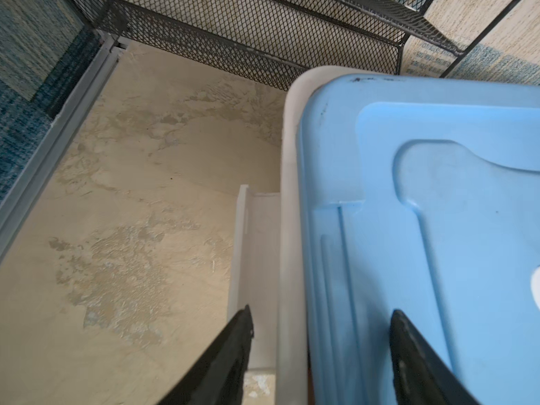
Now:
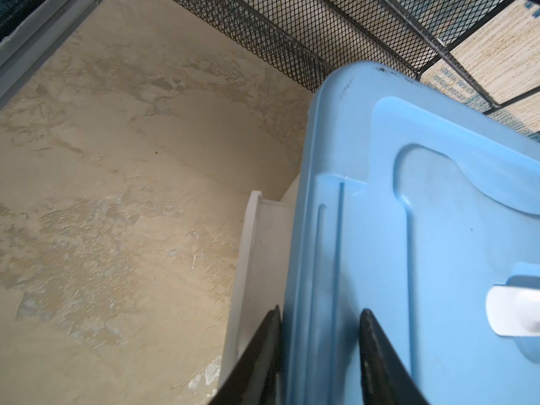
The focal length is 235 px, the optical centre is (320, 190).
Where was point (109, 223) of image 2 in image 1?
[141, 243]
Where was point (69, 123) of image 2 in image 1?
[103, 169]
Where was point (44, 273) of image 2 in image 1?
[99, 290]
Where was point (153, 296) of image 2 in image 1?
[183, 299]
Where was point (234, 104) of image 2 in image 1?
[231, 123]
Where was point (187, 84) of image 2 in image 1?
[189, 115]
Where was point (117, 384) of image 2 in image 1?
[163, 377]
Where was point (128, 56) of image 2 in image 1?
[140, 105]
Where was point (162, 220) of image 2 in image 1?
[183, 234]
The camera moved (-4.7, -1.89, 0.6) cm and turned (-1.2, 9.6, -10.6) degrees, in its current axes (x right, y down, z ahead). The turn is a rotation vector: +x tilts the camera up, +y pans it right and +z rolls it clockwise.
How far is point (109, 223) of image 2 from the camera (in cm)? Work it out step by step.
Match in image 1: (141, 243)
Lens distortion: small
Corrected for the turn = (141, 243) rotated by (1.2, -9.6, 10.6) degrees = (62, 203)
Disparity in x = 62 − 109 = -47 px
Pixels from centre = 62 − 320 = -258 px
Depth = (focal length × move right − pixels from centre × move ahead) ÷ disparity = (235 × (-4.7) − (-258) × 0.6) ÷ (-47) = (-1104.5 − (-154.8)) ÷ (-47) = -949.7 ÷ (-47) = 20.2 cm
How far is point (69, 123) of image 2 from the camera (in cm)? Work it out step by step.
Match in image 1: (103, 169)
Lens distortion: small
Corrected for the turn = (103, 169) rotated by (1.2, -9.6, 10.6) degrees = (25, 108)
Disparity in x = 25 − 69 = -44 px
Pixels from centre = 25 − 320 = -295 px
Depth = (focal length × move right − pixels from centre × move ahead) ÷ disparity = (235 × (-4.7) − (-295) × 0.6) ÷ (-44) = (-1104.5 − (-177)) ÷ (-44) = -927.5 ÷ (-44) = 21.1 cm
